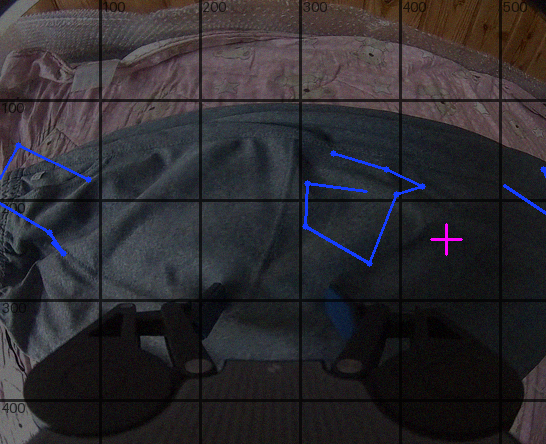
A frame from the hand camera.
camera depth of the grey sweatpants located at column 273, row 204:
17 cm.
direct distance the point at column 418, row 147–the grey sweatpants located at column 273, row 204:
14 cm.
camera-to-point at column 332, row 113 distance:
20 cm.
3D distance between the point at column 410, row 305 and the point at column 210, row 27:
36 cm.
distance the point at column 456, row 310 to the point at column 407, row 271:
5 cm.
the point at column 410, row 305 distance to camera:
14 cm.
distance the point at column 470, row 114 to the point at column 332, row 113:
20 cm.
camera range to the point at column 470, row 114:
23 cm.
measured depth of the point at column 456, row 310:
14 cm.
